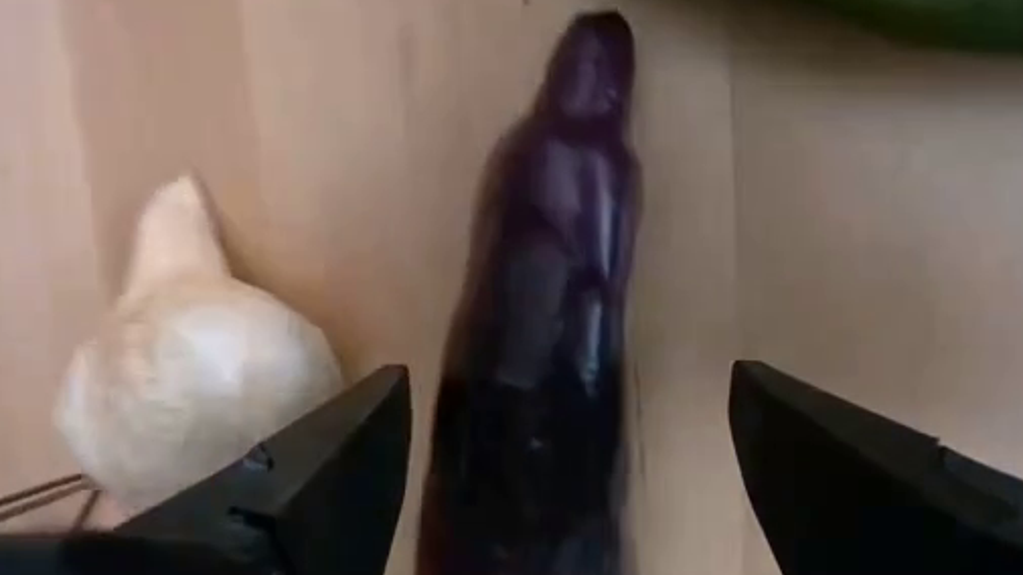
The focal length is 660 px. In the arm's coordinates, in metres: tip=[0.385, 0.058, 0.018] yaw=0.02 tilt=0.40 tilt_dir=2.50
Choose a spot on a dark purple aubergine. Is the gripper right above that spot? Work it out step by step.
Dark purple aubergine: pixel (543, 329)
Spot straight below the gripper: (567, 399)
Offset right in the picture ≈ -0.001 m
Offset up in the picture ≈ 0.013 m
Picture right, in the arm's axes = (cos(yaw), sin(yaw)) = (cos(0.02), sin(0.02)) = (1.000, 0.020)
Picture up, in the arm's axes = (-sin(yaw), cos(yaw)) = (-0.020, 1.000)
Move = offset right × picture right + offset up × picture up = -0.001 × (1.000, 0.020) + 0.013 × (-0.020, 1.000) = (-0.001, 0.013) m
Goal = tip + move = (0.385, 0.058) + (-0.001, 0.013) = (0.384, 0.071) m
Length of the move = √((-0.001)² + 0.013²) = 0.013 m
Lined up (within 0.02 m)? 0.013 < 0.02, so yes
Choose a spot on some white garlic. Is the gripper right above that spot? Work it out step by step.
White garlic: pixel (187, 369)
Spot straight below the gripper: (567, 399)
Offset right in the picture ≈ -0.056 m
Offset up in the picture ≈ 0.005 m
Picture right, in the arm's axes = (cos(yaw), sin(yaw)) = (cos(0.02), sin(0.02)) = (1.000, 0.020)
Picture up, in the arm's axes = (-sin(yaw), cos(yaw)) = (-0.020, 1.000)
Move = offset right × picture right + offset up × picture up = -0.056 × (1.000, 0.020) + 0.005 × (-0.020, 1.000) = (-0.056, 0.004) m
Goal = tip + move = (0.385, 0.058) + (-0.056, 0.004) = (0.329, 0.062) m
Length of the move = √((-0.056)² + 0.004²) = 0.056 m
Lined up (within 0.02 m)? 0.056 ≥ 0.02, so no
